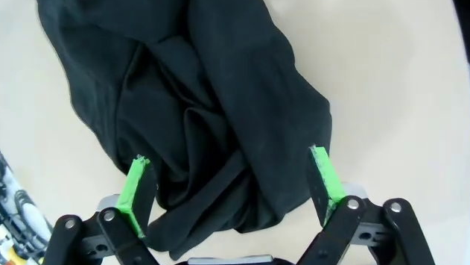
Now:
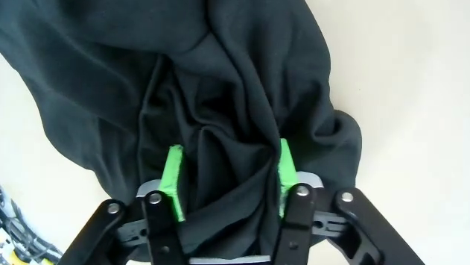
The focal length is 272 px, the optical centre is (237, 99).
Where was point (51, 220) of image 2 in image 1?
[57, 203]
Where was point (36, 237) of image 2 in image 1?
[35, 235]
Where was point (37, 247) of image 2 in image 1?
[35, 245]
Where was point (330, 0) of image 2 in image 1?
[293, 7]
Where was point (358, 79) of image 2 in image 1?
[318, 68]
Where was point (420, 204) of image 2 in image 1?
[389, 188]
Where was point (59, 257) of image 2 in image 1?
hidden
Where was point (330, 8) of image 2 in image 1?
[293, 13]
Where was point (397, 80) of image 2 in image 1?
[352, 70]
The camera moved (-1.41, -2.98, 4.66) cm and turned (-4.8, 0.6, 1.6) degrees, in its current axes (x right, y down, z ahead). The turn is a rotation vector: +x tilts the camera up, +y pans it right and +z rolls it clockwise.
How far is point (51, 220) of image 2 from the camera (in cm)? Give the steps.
Same point in image 1: (57, 203)
Lens distortion: too large to triangulate
Depth ~ 27.6 cm
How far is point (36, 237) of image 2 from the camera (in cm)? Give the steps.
Same point in image 1: (35, 235)
Lens distortion: too large to triangulate
Depth ~ 59.9 cm
